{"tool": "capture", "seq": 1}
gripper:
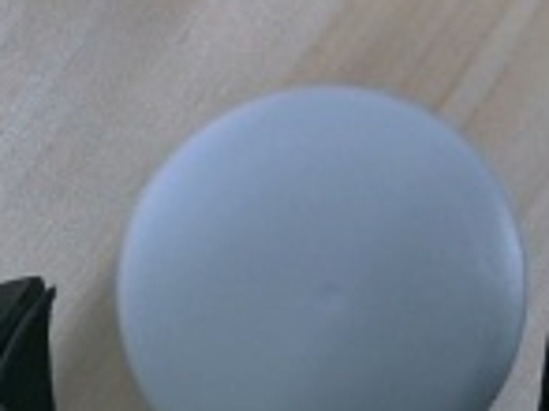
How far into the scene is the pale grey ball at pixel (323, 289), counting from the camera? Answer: 8.2cm
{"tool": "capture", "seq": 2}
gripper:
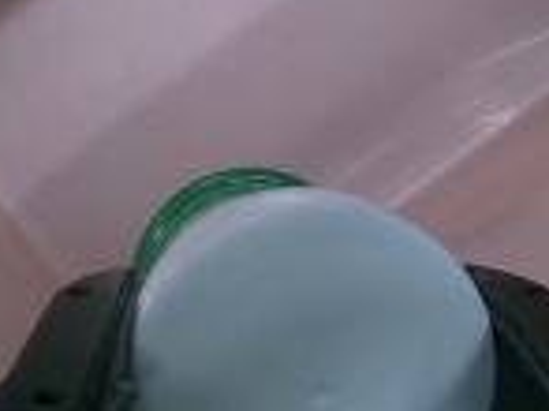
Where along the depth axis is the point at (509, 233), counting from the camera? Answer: 22.6cm
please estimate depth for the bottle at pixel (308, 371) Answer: 8.8cm
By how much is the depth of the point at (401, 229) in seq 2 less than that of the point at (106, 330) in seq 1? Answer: 4.0cm
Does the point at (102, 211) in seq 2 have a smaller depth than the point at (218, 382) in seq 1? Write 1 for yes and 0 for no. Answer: 0
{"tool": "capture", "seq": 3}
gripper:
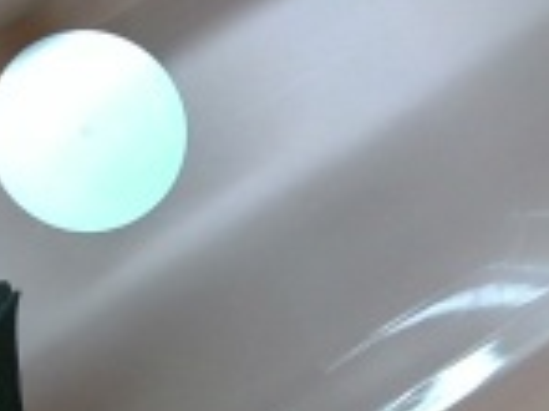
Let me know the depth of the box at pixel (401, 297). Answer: 23.4cm
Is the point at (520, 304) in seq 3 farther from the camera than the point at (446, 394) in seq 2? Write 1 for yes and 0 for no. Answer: 1
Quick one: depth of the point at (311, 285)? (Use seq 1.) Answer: 8.2cm
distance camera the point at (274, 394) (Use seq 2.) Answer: 8.8cm
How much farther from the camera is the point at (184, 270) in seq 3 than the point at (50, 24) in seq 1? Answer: 9.3cm
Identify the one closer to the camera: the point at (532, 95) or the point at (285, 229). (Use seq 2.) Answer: The point at (285, 229)
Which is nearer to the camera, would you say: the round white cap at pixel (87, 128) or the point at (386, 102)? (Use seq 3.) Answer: The round white cap at pixel (87, 128)
